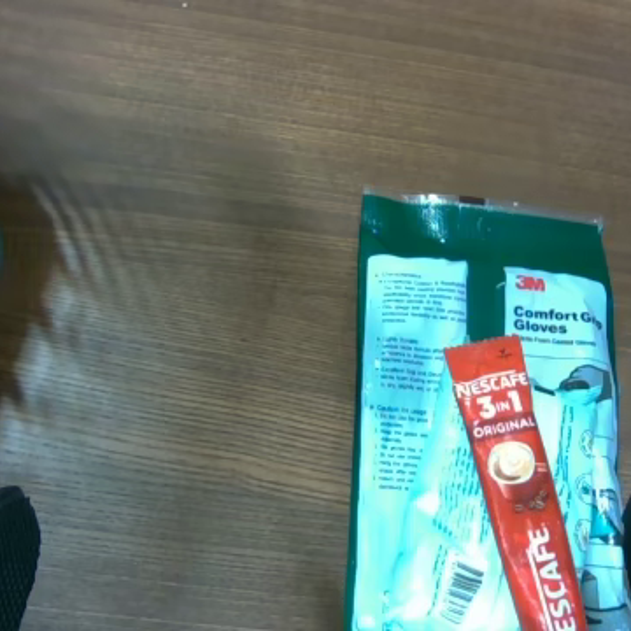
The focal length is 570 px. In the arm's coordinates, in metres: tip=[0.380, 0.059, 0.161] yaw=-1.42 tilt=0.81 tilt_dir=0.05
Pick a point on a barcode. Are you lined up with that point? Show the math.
Barcode: at (467, 577)
Spot straight below the gripper: (295, 522)
Gap right in the picture ≈ 0.067 m
Gap up in the picture ≈ -0.020 m
Picture right, in the arm's axes = (cos(yaw), sin(yaw)) = (cos(-1.42), sin(-1.42)) = (0.150, -0.989)
Picture up, in the arm's axes = (-sin(yaw), cos(yaw)) = (0.989, 0.150)
Move = gap right × picture right + gap up × picture up = 0.067 × (0.150, -0.989) + (-0.020) × (0.989, 0.150) = (-0.010, -0.069) m
New position = tip + move = (0.380, 0.059) + (-0.010, -0.069) = (0.370, -0.010) m
Distance to move = √((-0.010)² + (-0.069)²) = 0.070 m
Lined up (within 0.02 m)? 0.070 ≥ 0.02, so no
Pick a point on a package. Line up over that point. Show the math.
Package: at (482, 270)
Spot straight below the gripper: (295, 522)
Gap right in the picture ≈ 0.092 m
Gap up in the picture ≈ 0.122 m
Picture right, in the arm's axes = (cos(yaw), sin(yaw)) = (cos(-1.42), sin(-1.42)) = (0.150, -0.989)
Picture up, in the arm's axes = (-sin(yaw), cos(yaw)) = (0.989, 0.150)
Move = gap right × picture right + gap up × picture up = 0.092 × (0.150, -0.989) + 0.122 × (0.989, 0.150) = (0.134, -0.073) m
New position = tip + move = (0.380, 0.059) + (0.134, -0.073) = (0.514, -0.014) m
Distance to move = √(0.134² + (-0.073)²) = 0.153 m
Already lined up (within 0.02 m)? 0.153 ≥ 0.02, so no
